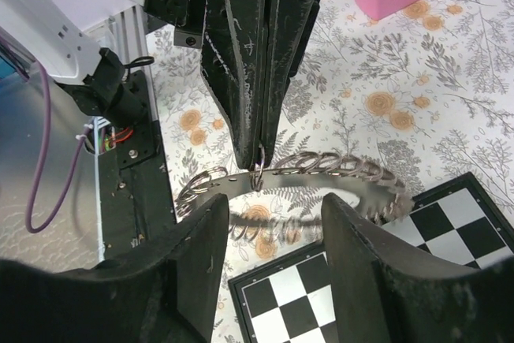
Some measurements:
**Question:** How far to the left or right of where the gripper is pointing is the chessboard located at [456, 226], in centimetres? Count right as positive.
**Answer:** 19.7

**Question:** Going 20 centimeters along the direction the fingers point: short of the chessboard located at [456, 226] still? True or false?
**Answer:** false

